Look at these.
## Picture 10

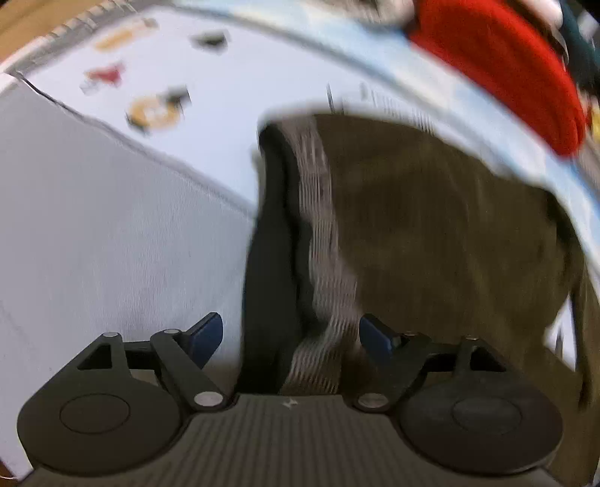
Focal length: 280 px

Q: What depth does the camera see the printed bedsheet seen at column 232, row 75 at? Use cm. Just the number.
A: 29.1
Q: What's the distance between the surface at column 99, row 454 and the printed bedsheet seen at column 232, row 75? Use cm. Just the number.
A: 36.7
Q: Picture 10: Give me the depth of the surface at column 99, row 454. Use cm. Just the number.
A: 3.4
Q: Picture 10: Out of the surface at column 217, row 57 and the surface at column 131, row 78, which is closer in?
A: surface at column 131, row 78
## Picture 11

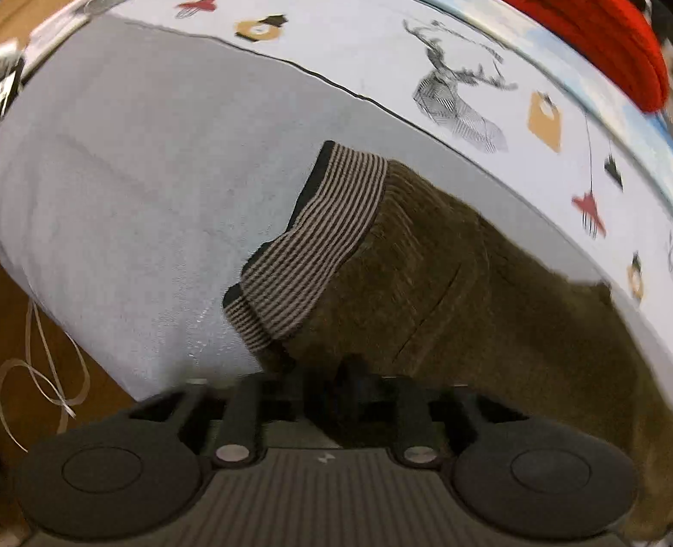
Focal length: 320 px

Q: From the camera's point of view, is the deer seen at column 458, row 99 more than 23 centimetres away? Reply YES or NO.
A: YES
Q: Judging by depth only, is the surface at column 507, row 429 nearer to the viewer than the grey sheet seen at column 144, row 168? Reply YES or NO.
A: YES
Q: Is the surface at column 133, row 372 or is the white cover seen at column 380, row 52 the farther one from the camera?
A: white cover seen at column 380, row 52
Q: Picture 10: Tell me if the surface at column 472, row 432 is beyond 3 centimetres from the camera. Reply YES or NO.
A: YES
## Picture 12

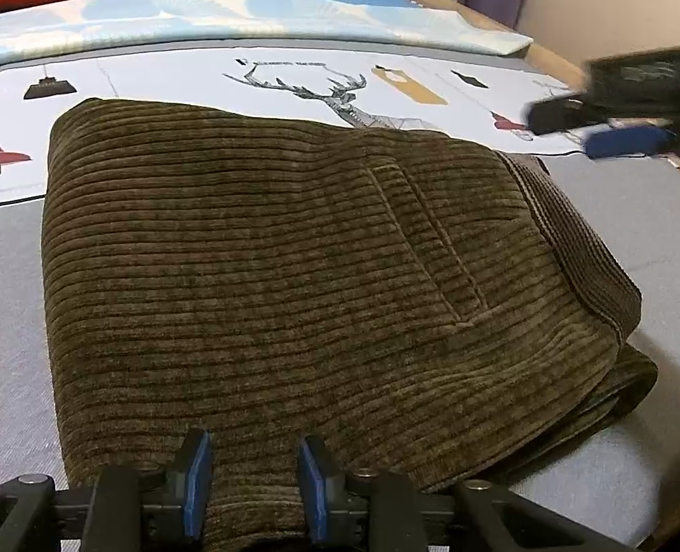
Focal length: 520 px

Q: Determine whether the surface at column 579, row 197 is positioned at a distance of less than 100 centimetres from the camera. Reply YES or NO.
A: YES
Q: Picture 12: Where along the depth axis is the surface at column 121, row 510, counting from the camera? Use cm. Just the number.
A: 7.6
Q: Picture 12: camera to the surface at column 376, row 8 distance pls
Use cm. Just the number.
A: 97.0
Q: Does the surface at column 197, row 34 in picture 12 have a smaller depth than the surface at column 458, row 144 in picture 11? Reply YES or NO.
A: NO
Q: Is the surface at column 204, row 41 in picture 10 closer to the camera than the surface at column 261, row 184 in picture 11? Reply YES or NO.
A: NO
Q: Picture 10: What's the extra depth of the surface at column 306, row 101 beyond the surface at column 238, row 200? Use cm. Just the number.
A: 7.1
